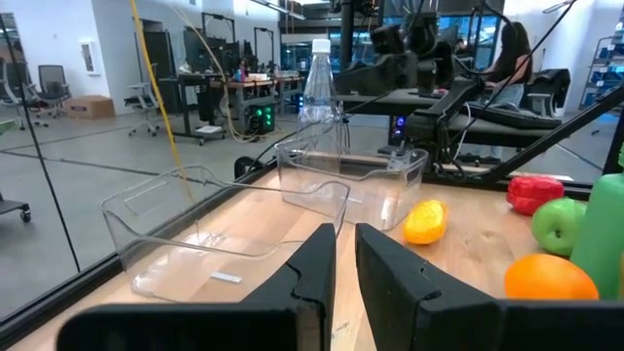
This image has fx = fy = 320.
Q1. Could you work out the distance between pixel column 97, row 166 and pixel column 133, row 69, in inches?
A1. 103.1

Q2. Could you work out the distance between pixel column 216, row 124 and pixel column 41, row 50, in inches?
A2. 123.4

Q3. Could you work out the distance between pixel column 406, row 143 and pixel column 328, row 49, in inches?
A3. 12.2

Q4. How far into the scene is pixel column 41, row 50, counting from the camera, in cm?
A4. 485.1

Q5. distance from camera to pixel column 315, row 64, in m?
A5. 0.520

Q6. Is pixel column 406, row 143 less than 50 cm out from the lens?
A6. nope

